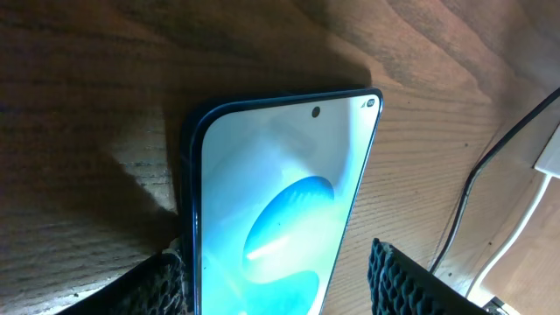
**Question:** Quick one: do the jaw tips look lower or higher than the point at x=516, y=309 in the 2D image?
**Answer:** higher

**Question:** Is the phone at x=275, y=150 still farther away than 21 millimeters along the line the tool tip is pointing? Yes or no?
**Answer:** no

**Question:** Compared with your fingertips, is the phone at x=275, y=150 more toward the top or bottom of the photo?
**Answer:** top

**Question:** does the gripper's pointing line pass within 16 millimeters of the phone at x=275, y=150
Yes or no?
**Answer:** no

